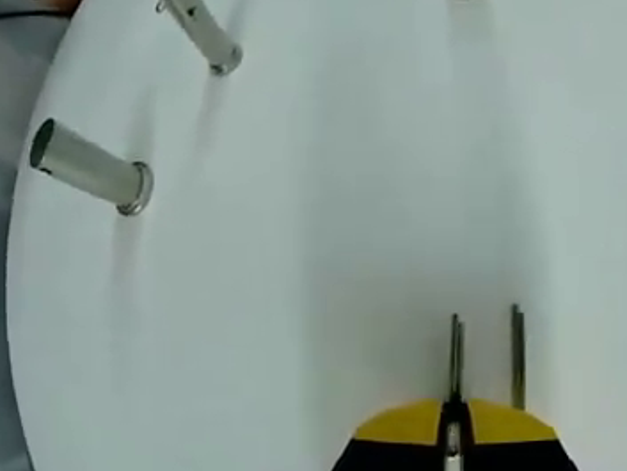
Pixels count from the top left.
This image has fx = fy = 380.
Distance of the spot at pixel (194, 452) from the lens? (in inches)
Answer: 5.7 inches
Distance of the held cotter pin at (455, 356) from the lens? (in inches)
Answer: 4.6 inches
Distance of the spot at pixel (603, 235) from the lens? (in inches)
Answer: 4.2 inches
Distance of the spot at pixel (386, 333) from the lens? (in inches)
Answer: 5.0 inches
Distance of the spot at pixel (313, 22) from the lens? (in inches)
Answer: 6.5 inches
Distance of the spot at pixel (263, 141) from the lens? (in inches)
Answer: 6.2 inches
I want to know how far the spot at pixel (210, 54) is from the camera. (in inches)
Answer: 6.3 inches
